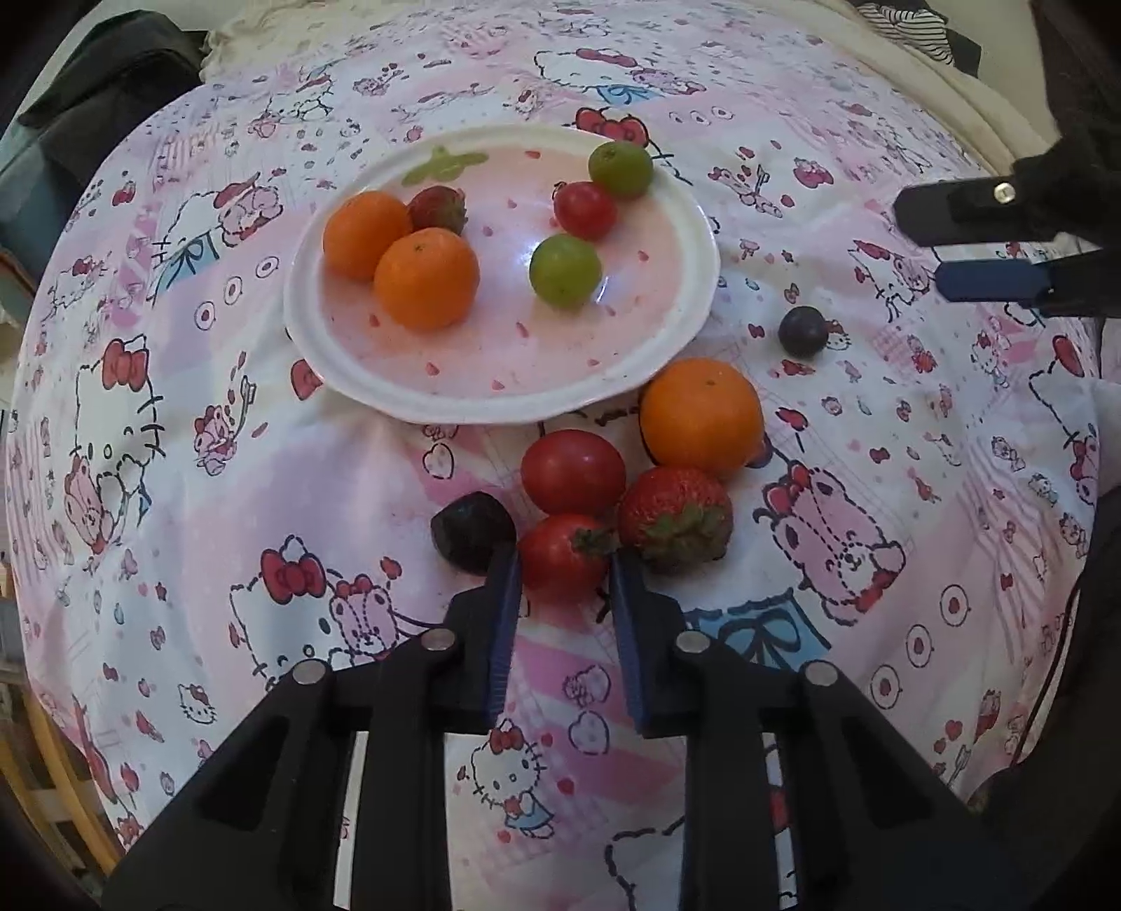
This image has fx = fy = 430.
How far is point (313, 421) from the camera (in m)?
0.145
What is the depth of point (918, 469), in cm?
13.5
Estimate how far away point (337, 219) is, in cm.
15.4
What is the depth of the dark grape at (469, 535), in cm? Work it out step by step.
Actual size ≈ 2.5 cm
Edges: (447, 561), (499, 501)
Apparent size = √((499 - 447)² + (561 - 501)²) = 79 px
Distance from the camera = focal length · actual size / apparent size = 430 · 2.5 / 79 = 13.6 cm
